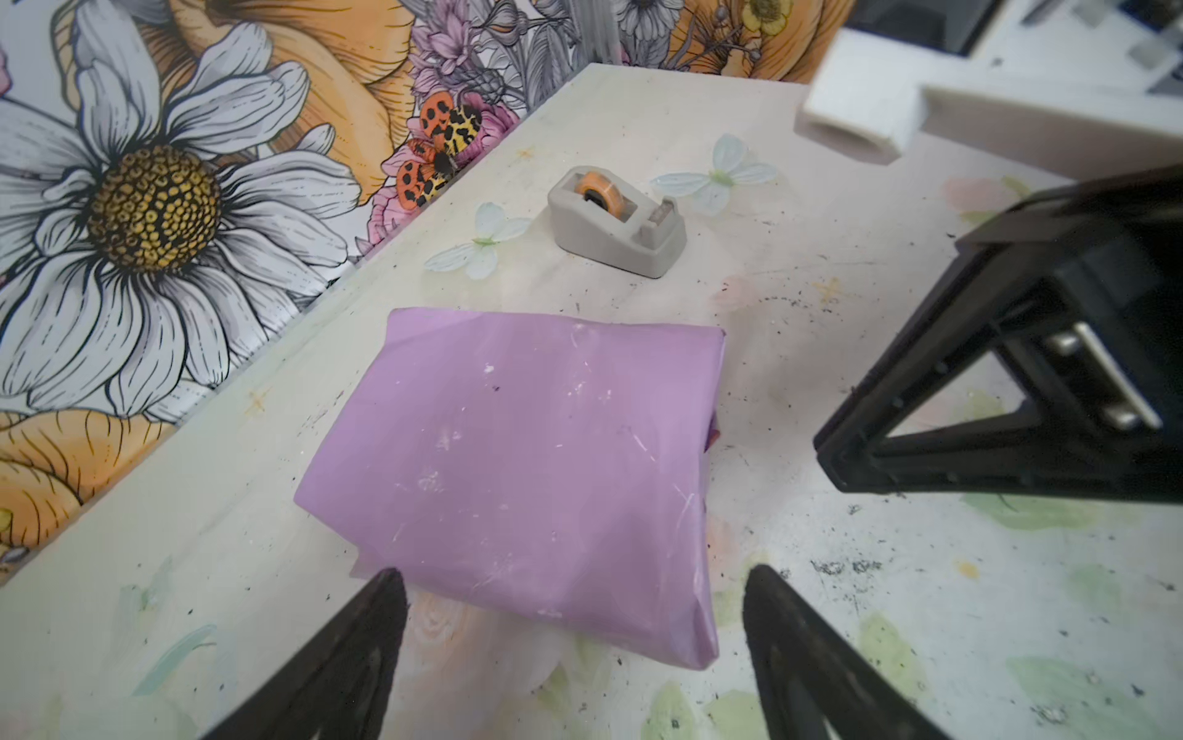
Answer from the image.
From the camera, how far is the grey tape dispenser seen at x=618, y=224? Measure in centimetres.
From the viewpoint of this photo, the grey tape dispenser seen at x=618, y=224 is 34.4 cm away.
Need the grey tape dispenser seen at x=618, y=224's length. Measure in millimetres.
The real-world length of the grey tape dispenser seen at x=618, y=224 comes to approximately 124 mm.
